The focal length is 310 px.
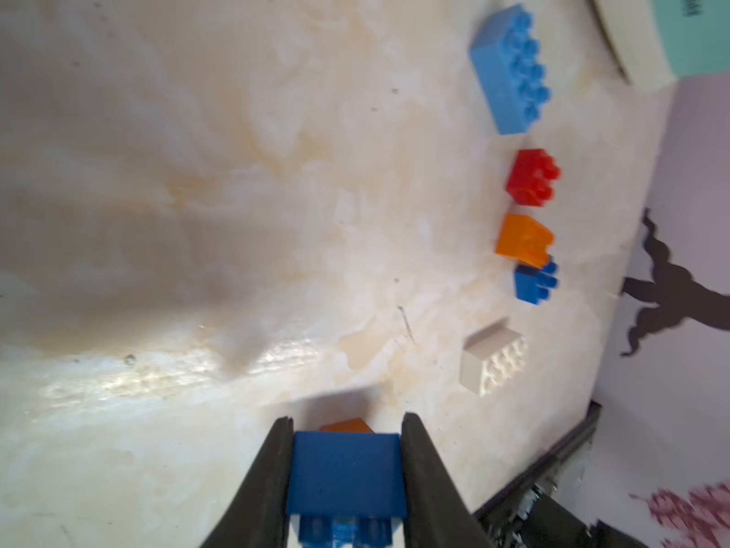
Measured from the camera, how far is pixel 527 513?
1.387 feet

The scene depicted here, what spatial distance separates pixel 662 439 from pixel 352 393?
655 millimetres

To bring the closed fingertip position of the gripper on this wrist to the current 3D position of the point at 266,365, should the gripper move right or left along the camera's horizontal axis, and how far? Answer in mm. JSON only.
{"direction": "left", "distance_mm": 39}

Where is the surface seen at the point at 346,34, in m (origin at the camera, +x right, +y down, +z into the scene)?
(-0.009, -0.099, 0.131)

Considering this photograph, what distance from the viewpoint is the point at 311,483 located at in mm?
76

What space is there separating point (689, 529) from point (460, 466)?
1.741 ft

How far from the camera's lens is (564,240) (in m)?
0.341

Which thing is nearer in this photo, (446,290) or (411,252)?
(411,252)

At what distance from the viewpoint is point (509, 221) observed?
0.251 meters

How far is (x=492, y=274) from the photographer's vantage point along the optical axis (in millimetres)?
262

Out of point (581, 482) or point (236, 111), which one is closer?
point (236, 111)

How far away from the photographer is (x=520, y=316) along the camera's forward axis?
0.317 meters

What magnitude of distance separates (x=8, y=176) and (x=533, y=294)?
32.4 centimetres

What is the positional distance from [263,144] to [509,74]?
6.10 inches

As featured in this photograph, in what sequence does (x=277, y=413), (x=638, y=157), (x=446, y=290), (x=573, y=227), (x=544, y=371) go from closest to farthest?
(x=277, y=413)
(x=446, y=290)
(x=573, y=227)
(x=544, y=371)
(x=638, y=157)

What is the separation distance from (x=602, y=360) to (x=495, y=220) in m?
0.538

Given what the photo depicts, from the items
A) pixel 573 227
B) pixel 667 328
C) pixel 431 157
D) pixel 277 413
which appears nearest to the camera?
pixel 277 413

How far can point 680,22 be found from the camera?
0.261 metres

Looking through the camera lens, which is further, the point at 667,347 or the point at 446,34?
the point at 667,347

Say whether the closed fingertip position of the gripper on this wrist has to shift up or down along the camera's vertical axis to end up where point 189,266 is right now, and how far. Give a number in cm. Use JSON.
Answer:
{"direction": "up", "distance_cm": 5.0}

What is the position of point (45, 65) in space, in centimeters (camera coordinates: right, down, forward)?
(-8.9, -5.4, 7.6)

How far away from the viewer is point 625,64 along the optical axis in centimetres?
30.8

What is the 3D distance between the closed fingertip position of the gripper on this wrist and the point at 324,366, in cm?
7.2

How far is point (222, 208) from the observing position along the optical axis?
115 mm

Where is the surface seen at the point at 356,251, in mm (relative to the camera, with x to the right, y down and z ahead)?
(-5, -12, 163)

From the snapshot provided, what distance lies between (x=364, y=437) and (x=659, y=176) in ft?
2.278

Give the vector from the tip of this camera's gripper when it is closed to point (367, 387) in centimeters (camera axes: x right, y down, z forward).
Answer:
(0.9, 1.8, 9.7)
